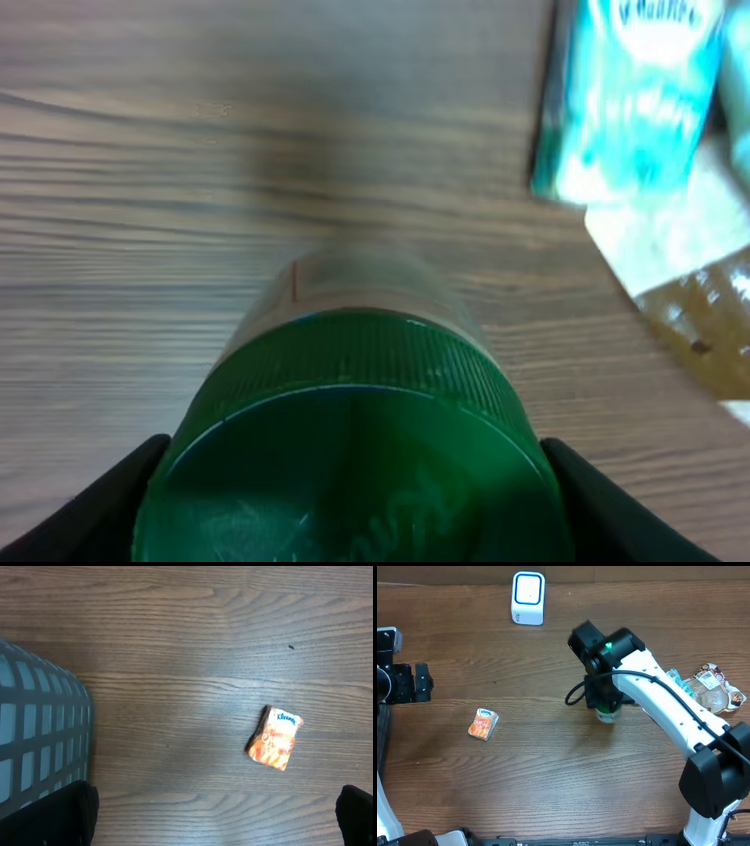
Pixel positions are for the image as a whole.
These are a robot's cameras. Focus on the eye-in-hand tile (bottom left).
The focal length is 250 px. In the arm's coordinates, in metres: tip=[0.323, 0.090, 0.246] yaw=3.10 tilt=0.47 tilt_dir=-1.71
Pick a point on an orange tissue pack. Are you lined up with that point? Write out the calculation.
Orange tissue pack: at (274, 737)
Where the gripper would land: (205, 732)
Gap right in the image ≈ 0.088 m
Gap up in the image ≈ -0.003 m
Image right, in the arm's axes = (cos(yaw), sin(yaw)) = (cos(3.10), sin(3.10)) = (-0.999, 0.042)
Image up, in the arm's axes = (-sin(yaw), cos(yaw)) = (-0.042, -0.999)
Move = gap right × image right + gap up × image up = 0.088 × (-0.999, 0.042) + (-0.003) × (-0.042, -0.999) = (-0.088, 0.007) m
New position = tip + move = (0.323, 0.090) + (-0.088, 0.007) = (0.235, 0.097) m
Length of the move = √((-0.088)² + 0.007²) = 0.088 m
Lined up (within 0.02 m)? 0.088 ≥ 0.02, so no
